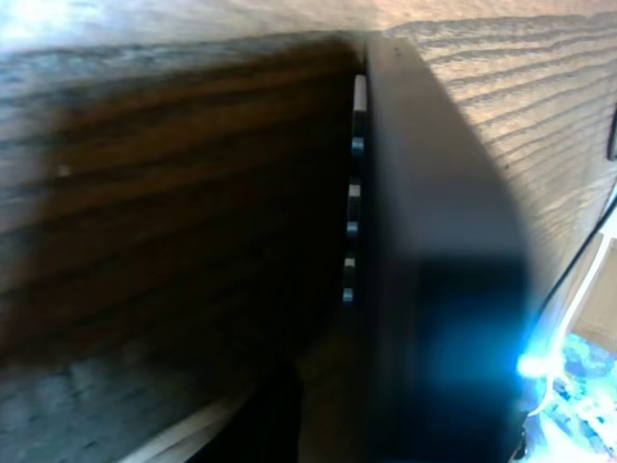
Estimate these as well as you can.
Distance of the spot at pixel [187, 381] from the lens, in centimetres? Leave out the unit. 8.2
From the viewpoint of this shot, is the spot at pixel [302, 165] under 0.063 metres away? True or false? False.
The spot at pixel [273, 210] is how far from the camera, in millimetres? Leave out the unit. 80
